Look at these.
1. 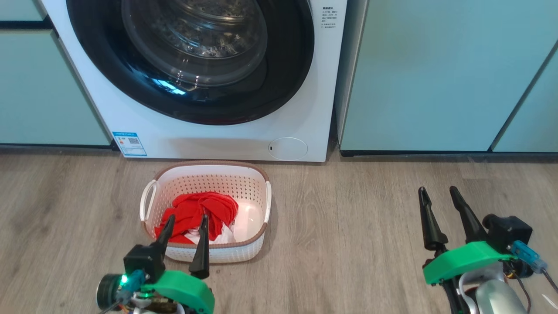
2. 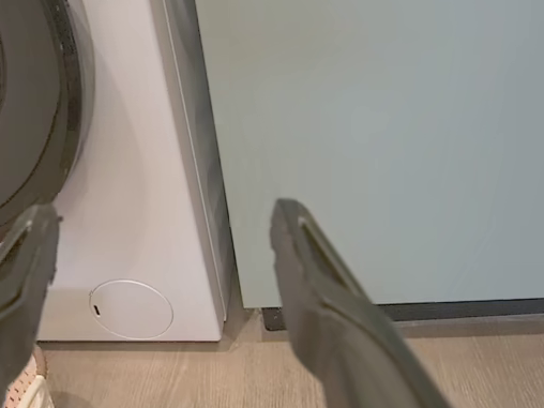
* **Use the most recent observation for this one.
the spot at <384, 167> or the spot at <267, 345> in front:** spot at <384, 167>
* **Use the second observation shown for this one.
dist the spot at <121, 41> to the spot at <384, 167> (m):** 0.29
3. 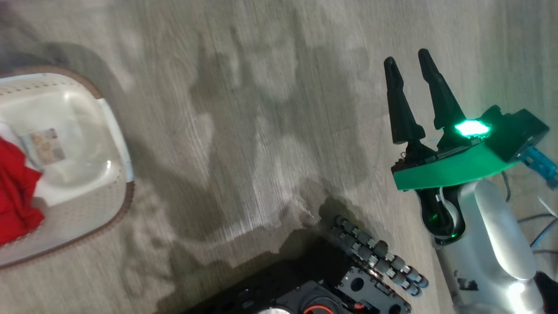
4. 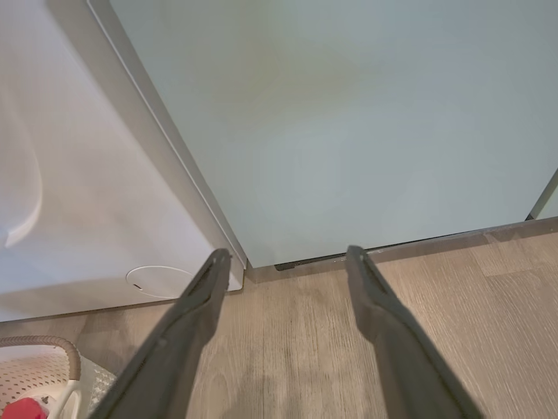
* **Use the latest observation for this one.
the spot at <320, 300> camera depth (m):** 0.48
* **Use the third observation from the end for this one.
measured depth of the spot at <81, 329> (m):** 0.71
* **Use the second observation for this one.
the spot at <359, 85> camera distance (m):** 0.51
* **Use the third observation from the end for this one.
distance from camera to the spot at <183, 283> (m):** 0.66
